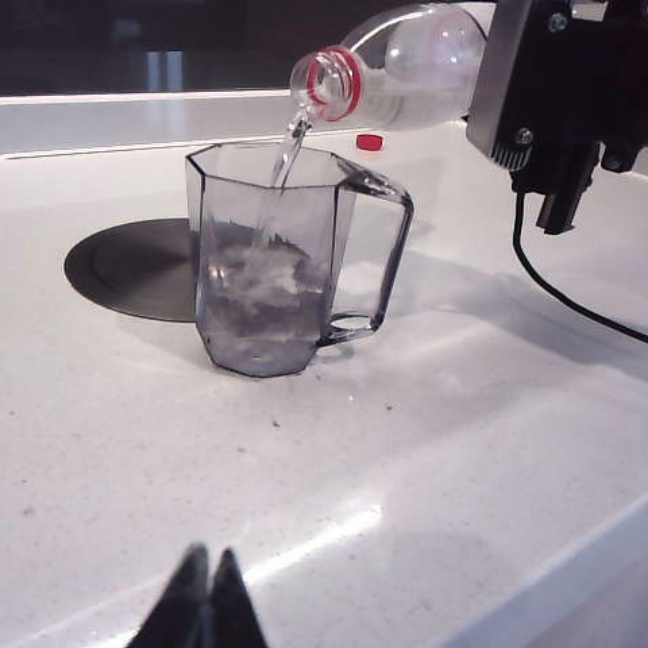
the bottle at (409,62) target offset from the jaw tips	Right by 0.074 m, up by 0.046 m and forward by 0.262 m
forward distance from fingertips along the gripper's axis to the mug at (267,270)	0.195 m
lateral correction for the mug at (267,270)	Right by 0.005 m
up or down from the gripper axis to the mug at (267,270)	Down
